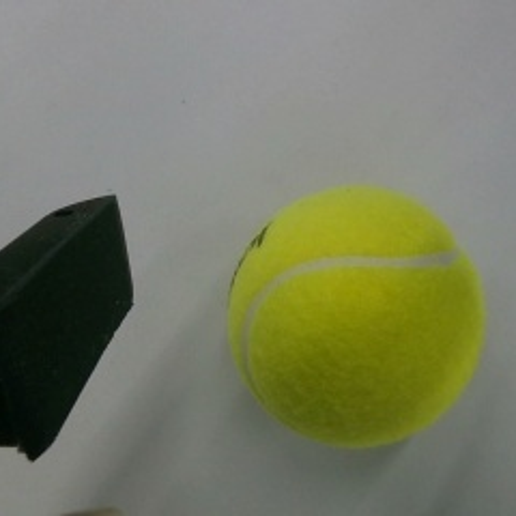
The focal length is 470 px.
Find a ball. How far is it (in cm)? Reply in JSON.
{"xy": [355, 314], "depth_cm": 9.4}
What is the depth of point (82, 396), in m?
0.14
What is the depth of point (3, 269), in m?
0.07
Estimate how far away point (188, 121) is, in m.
0.17
